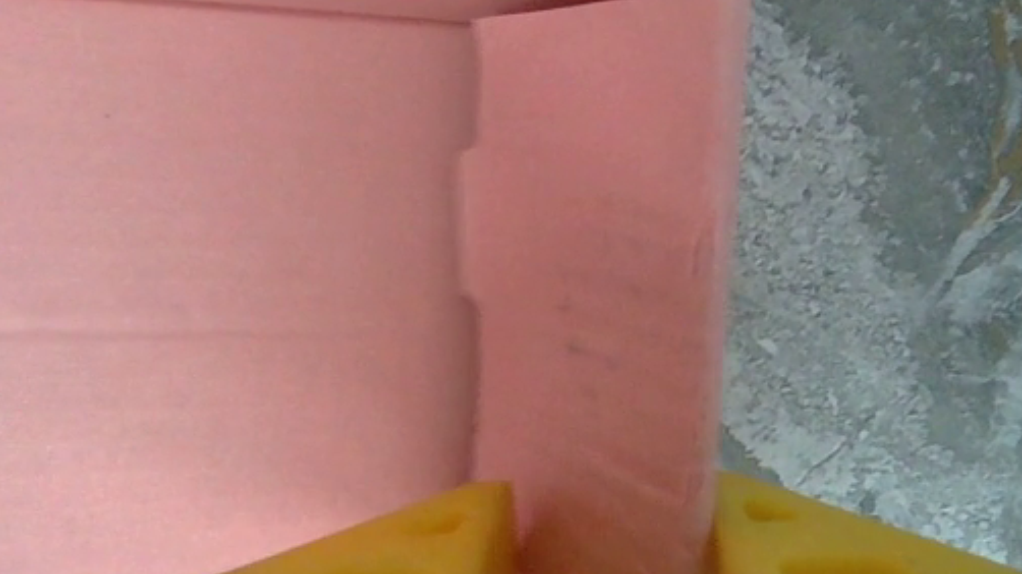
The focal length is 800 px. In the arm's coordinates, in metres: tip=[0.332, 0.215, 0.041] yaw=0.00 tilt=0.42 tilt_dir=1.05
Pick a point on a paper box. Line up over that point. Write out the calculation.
Paper box: at (341, 55)
Where the gripper would land: (604, 515)
Offset right in the picture ≈ -0.029 m
Offset up in the picture ≈ 0.055 m
Picture right, in the arm's axes = (cos(yaw), sin(yaw)) = (cos(0.00), sin(0.00)) = (1.000, 0.000)
Picture up, in the arm's axes = (-sin(yaw), cos(yaw)) = (0.000, 1.000)
Move = offset right × picture right + offset up × picture up = -0.029 × (1.000, 0.000) + 0.055 × (0.000, 1.000) = (-0.029, 0.055) m
New position = tip + move = (0.332, 0.215) + (-0.029, 0.055) = (0.303, 0.270) m
Distance to move = √((-0.029)² + 0.055²) = 0.062 m
Lined up before moving (within 0.02 m)? 0.062 ≥ 0.02, so no
